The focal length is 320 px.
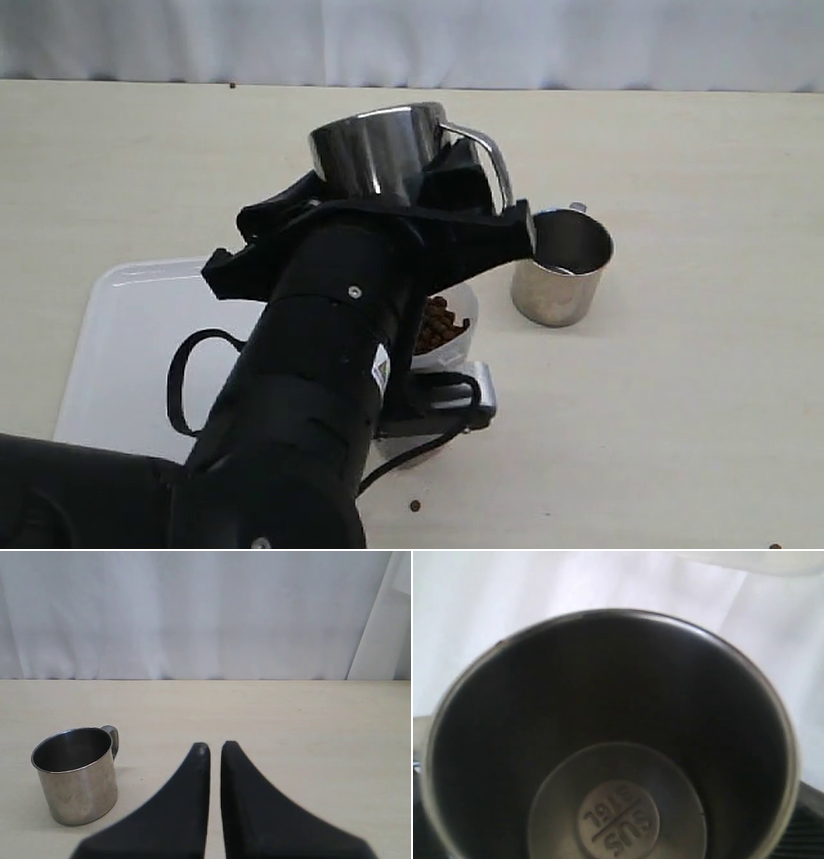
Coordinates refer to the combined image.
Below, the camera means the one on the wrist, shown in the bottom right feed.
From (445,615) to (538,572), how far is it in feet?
0.66

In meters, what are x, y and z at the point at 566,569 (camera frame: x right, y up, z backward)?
(-0.090, 0.217, -0.567)

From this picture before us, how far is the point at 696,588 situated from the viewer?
54.1 cm

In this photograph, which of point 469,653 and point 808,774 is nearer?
point 808,774

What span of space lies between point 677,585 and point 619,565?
10.7 cm

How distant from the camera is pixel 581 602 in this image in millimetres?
571

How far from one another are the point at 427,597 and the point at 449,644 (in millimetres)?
97

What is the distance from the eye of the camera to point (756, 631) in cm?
53.7

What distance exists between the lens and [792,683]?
0.54 meters

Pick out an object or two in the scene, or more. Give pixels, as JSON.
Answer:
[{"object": "steel mug", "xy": [617, 820]}]

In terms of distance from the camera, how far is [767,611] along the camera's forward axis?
531 millimetres

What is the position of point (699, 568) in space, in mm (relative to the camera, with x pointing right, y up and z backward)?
(138, 206, -537)

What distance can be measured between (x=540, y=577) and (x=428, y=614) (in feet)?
0.77

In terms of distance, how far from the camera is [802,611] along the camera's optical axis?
0.53 metres

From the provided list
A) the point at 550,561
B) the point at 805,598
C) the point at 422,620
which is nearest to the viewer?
the point at 805,598

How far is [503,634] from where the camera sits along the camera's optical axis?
59.9cm

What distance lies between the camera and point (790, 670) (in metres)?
0.54

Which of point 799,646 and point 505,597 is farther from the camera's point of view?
point 505,597
